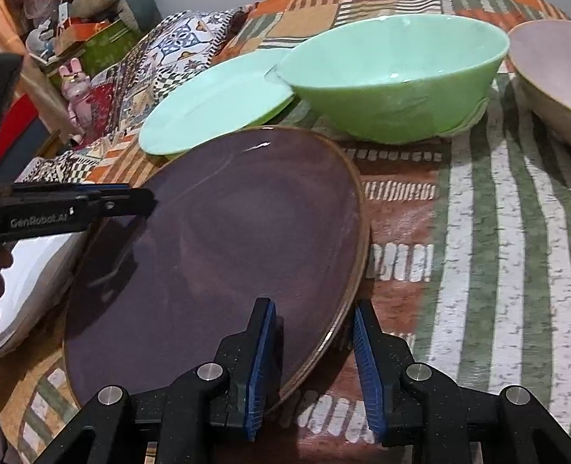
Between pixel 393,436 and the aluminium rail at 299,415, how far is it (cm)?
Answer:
Not in view.
camera to pixel 423,115 distance pls
Report lengths in cm.
Answer:
14.3
